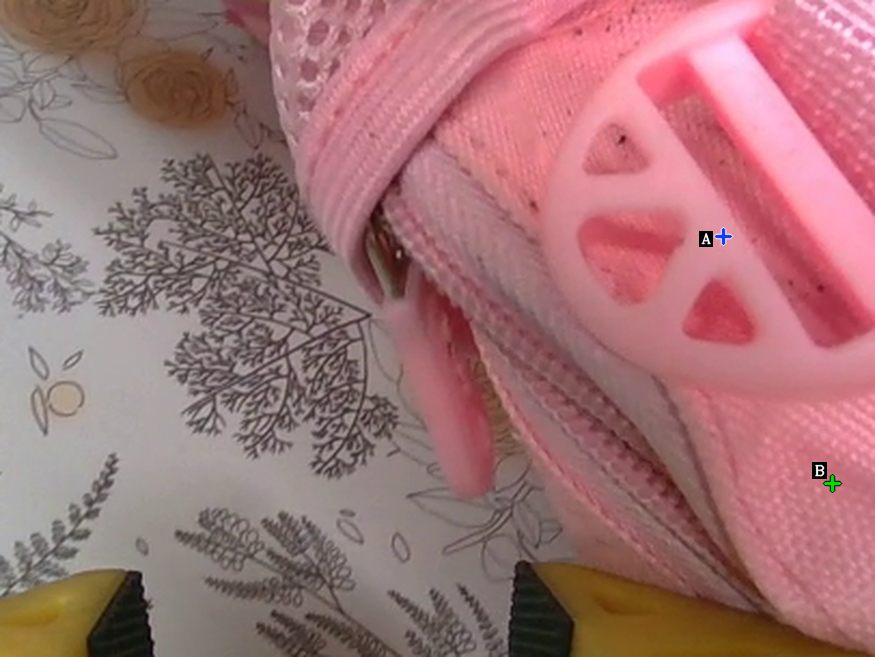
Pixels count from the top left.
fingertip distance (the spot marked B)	5.2 centimetres
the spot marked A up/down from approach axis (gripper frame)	up: 4.7 centimetres
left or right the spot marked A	right
